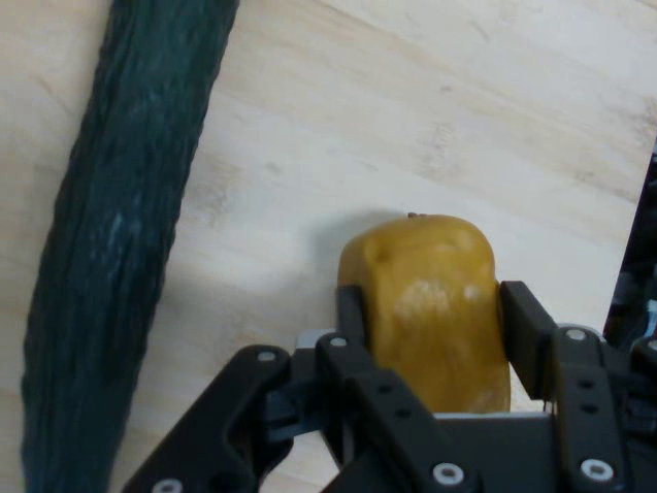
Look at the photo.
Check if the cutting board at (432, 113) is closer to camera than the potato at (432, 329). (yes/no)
no
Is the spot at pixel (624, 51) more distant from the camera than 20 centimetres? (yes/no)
yes
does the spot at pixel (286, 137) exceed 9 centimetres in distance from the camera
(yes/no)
yes
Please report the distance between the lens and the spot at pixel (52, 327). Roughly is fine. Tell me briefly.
18 centimetres, roughly.
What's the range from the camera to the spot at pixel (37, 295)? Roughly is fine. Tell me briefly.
18 centimetres, roughly.
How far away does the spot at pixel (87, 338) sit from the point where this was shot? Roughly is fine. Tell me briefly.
About 17 centimetres from the camera.
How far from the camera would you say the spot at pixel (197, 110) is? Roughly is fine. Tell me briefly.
It's about 19 centimetres away.
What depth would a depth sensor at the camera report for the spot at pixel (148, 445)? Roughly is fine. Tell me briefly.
About 20 centimetres.
